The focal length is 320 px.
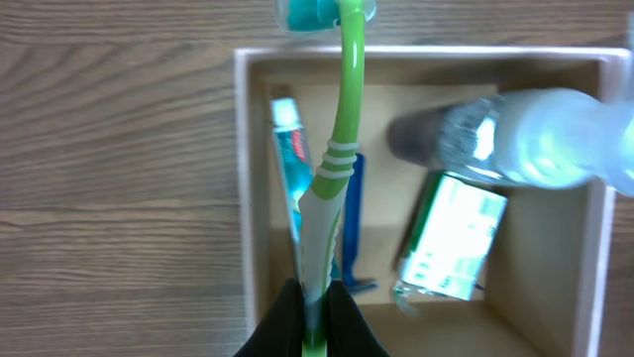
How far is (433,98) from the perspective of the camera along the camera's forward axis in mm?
249

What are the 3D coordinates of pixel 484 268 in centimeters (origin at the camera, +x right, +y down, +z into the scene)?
(14.0, 7.4, 26.9)

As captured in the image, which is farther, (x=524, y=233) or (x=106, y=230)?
(x=106, y=230)

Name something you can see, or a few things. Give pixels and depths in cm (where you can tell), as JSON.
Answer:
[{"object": "clear bottle", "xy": [524, 139]}, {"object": "green-and-white packet", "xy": [451, 238], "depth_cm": 23.8}, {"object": "green-and-white toothbrush", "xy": [337, 149]}, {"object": "toothpaste tube", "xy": [288, 158], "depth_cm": 23.4}]

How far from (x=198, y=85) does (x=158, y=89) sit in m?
0.03

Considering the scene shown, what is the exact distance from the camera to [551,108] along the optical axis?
127 millimetres

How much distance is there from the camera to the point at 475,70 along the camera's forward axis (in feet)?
0.62

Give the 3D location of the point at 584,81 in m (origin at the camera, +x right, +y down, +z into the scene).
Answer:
(0.138, -0.051, 0.164)

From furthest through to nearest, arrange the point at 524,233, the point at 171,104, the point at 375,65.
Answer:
the point at 171,104 > the point at 524,233 > the point at 375,65

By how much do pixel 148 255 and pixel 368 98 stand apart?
0.21 m

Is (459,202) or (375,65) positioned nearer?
(375,65)

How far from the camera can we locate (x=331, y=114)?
24.7cm

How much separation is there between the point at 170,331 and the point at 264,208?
5.81 inches

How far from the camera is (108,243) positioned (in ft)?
0.83

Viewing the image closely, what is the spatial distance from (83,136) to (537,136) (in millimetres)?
290

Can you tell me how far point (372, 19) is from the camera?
24.1cm

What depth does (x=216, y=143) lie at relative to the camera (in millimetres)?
248

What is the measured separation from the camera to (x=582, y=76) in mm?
164
